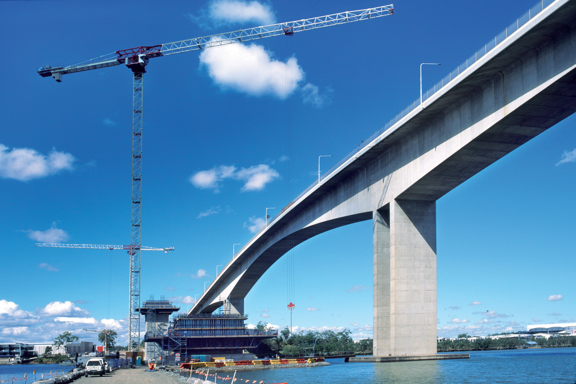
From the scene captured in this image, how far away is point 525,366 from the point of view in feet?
178

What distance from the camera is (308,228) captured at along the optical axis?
243ft

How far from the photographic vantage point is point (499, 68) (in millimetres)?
35156

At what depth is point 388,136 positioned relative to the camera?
156 feet

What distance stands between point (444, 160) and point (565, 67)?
13.5 metres

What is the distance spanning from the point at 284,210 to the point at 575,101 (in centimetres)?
4892

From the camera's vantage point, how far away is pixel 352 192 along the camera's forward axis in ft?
195

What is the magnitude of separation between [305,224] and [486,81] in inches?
1589

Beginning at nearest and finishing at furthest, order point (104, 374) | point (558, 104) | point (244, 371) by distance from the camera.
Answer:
point (558, 104), point (104, 374), point (244, 371)

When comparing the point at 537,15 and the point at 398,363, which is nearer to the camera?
the point at 537,15

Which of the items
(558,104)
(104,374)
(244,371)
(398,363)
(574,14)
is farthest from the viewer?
(244,371)

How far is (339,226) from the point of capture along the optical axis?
71.1 meters

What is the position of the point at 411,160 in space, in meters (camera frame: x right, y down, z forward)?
(11.44, -2.90, 47.19)

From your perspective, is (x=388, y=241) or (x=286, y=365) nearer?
(x=388, y=241)

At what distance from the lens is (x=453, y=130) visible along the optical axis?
4112 centimetres

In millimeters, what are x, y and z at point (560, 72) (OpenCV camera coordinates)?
(16097, -7043, 30125)

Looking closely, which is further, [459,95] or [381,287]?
[381,287]

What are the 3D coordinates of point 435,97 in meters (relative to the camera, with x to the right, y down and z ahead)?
(11.64, -7.49, 40.28)

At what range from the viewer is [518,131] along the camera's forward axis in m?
37.7

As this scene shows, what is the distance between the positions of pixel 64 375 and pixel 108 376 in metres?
4.27

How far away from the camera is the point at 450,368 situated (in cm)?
4381

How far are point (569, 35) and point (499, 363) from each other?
4149 centimetres

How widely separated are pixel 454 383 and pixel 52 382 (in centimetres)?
2831
